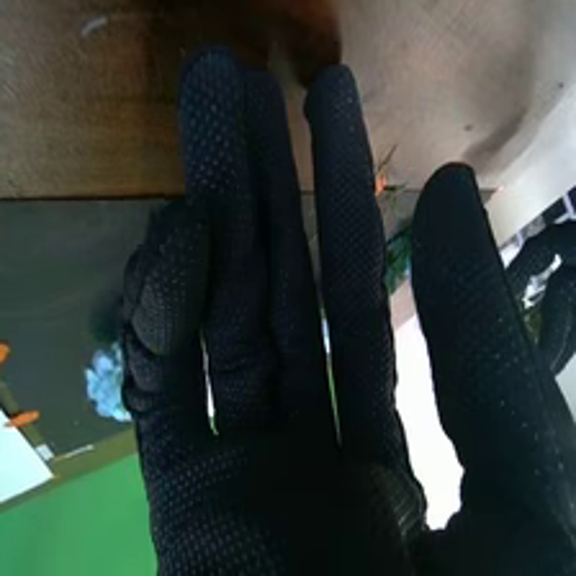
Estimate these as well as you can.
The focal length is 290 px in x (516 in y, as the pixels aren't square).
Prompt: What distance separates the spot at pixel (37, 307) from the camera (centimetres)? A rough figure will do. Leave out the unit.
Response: 15

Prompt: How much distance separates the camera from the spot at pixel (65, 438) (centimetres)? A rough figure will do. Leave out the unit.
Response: 29

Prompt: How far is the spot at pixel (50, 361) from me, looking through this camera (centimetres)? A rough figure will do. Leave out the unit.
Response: 19

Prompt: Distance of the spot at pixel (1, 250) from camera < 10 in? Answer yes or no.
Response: yes

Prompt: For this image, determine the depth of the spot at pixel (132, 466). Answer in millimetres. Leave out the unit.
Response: 1163

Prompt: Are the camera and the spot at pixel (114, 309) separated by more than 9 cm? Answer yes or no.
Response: yes

